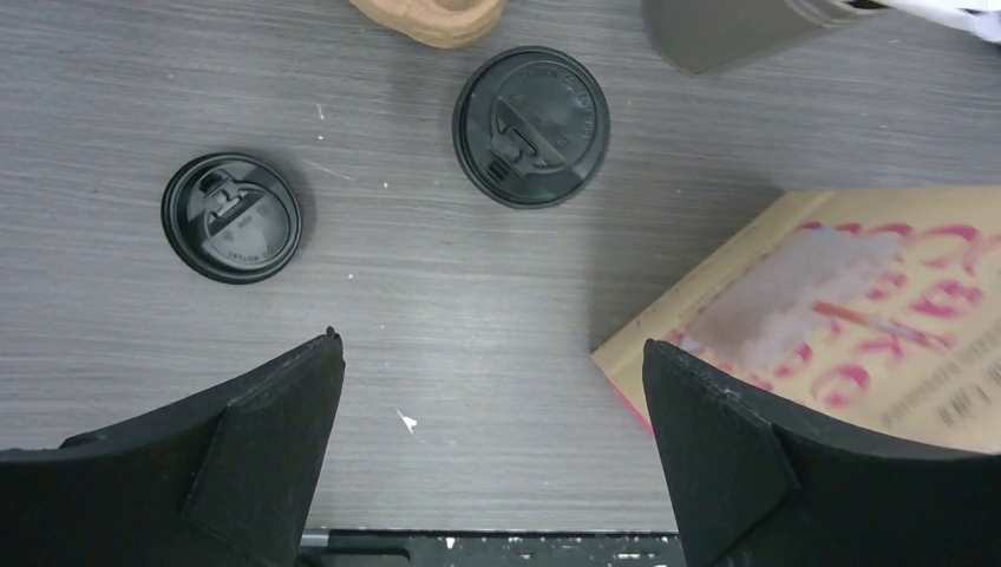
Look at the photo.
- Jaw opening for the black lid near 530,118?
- roughly 0.086 metres
